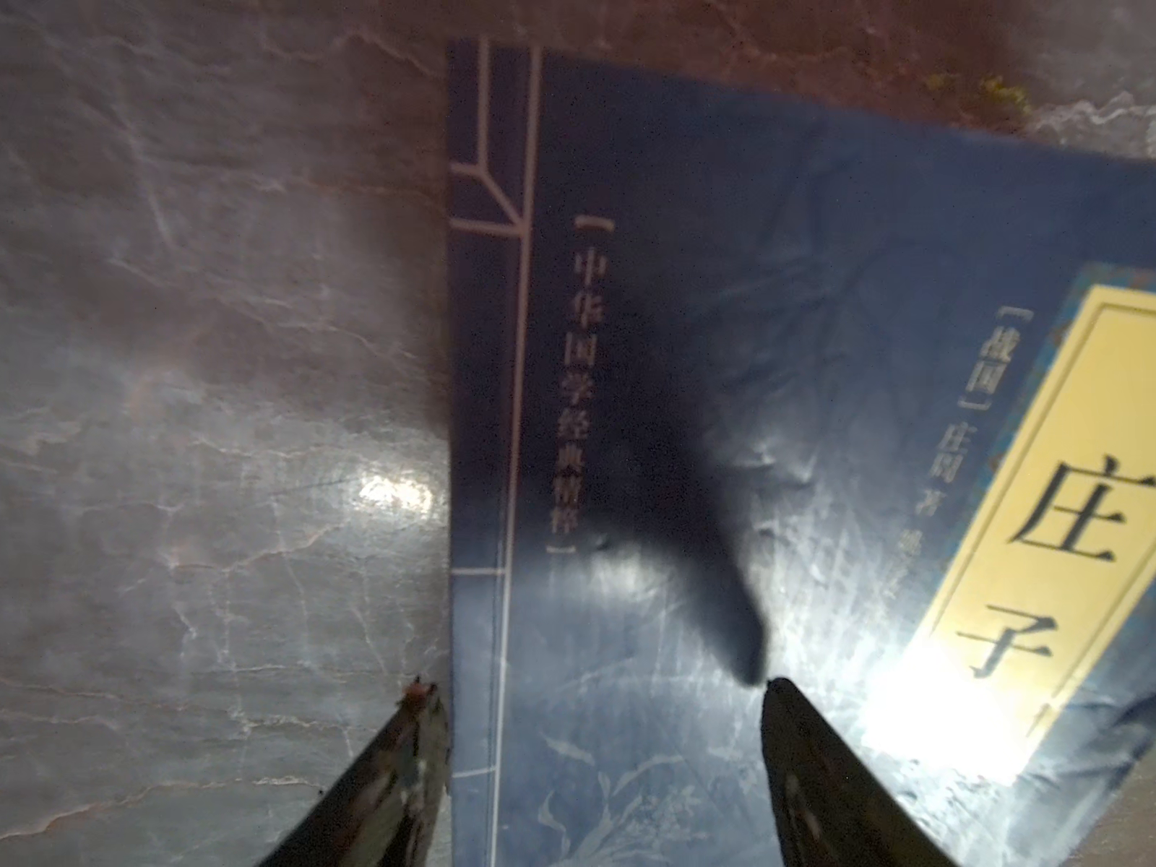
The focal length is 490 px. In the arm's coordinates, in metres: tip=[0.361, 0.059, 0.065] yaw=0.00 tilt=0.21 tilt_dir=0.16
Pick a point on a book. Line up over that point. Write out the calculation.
Book: at (997, 495)
Going straight down, the gripper lands at: (592, 650)
Offset right in the picture ≈ 0.077 m
Offset up in the picture ≈ 0.036 m
Picture right, in the arm's axes = (cos(yaw), sin(yaw)) = (cos(0.00), sin(0.00)) = (1.000, 0.000)
Picture up, in the arm's axes = (-sin(yaw), cos(yaw)) = (0.000, 1.000)
Move = offset right * picture right + offset up * picture up = 0.077 * (1.000, 0.000) + 0.036 * (0.000, 1.000) = (0.077, 0.036) m
New position = tip + move = (0.361, 0.059) + (0.077, 0.036) = (0.438, 0.095) m
Distance to move = sqrt(0.077^2 + 0.036^2) = 0.085 m
Lined up to begin with (within 0.02 m)? 0.085 >= 0.02, so no
